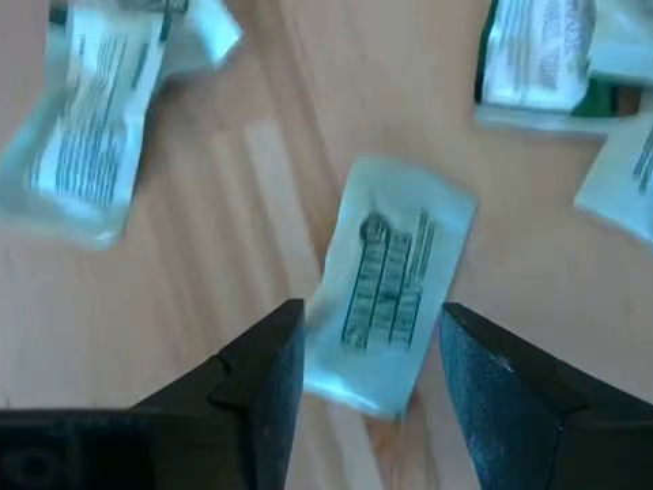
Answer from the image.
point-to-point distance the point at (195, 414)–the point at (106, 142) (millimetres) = 86
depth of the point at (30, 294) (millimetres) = 113
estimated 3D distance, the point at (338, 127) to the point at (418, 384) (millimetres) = 71
